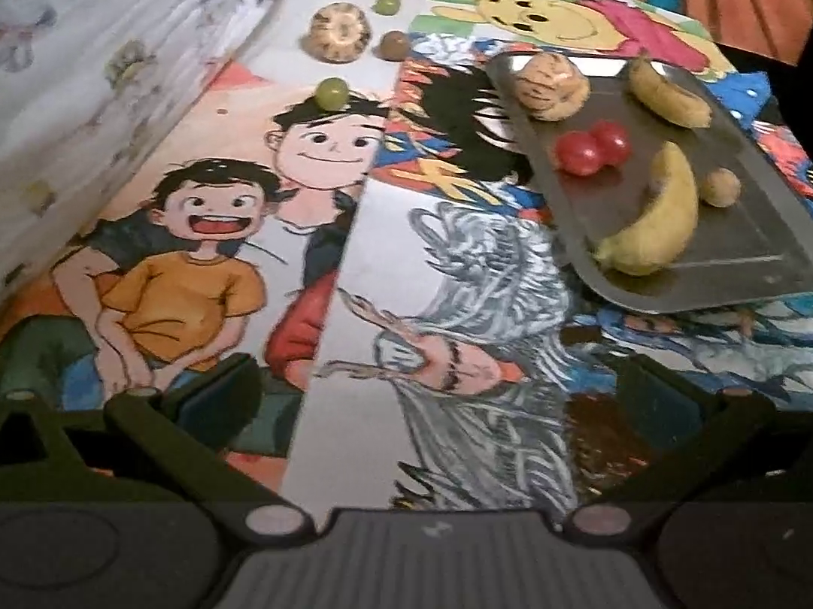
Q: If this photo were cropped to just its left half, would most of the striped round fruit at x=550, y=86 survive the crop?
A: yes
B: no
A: B
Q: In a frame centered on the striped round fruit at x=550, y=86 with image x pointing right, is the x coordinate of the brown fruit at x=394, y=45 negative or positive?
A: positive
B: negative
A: B
